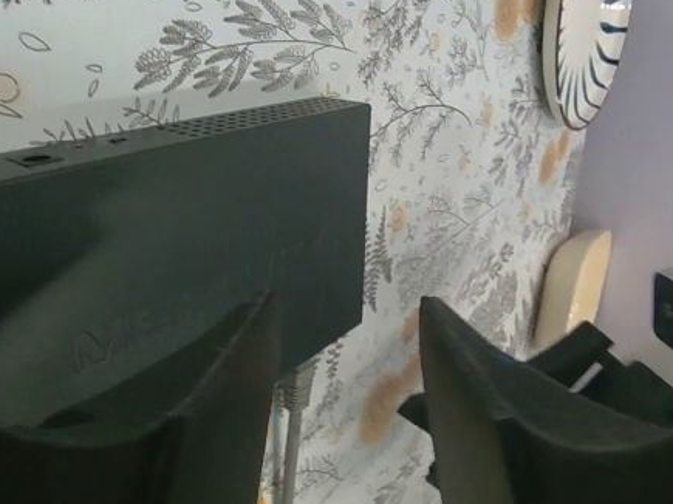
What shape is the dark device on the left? A flat rectangular box
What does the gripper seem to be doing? Reaching toward the dark device or its cable
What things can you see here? A dark box-shaped device with a grey cable, black gripper fingers, a striped dish, a pale beige object and a cloth printed with leaves.
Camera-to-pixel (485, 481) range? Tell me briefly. Close to 0.071 m.
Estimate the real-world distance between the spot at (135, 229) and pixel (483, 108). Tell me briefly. Approximately 0.282 m.
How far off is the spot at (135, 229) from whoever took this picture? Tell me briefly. Estimated at 0.164 m.
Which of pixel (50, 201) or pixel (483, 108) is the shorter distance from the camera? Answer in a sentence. It looks like pixel (50, 201) is nearer.
